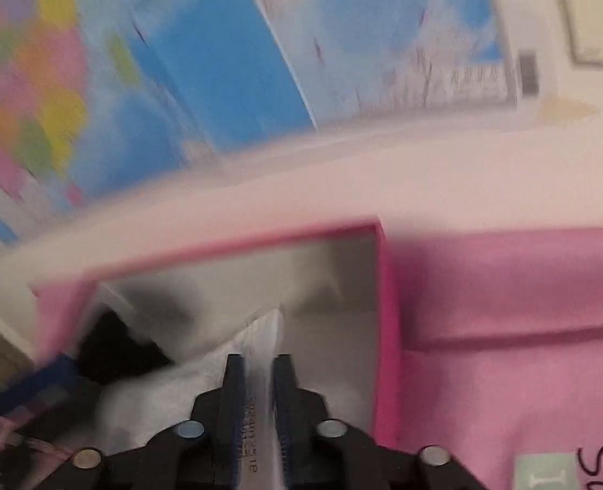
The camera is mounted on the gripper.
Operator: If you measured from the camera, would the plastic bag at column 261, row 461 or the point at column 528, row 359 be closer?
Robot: the plastic bag
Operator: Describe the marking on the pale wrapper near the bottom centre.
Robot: a line of small dark printed text
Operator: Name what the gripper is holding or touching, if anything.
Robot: a pale plastic wrapper
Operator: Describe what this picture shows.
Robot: A black gripper holds a pale, translucent plastic wrapper at an open pink-edged box with a grey interior, with a colourful map behind it and a pink surface to the right.
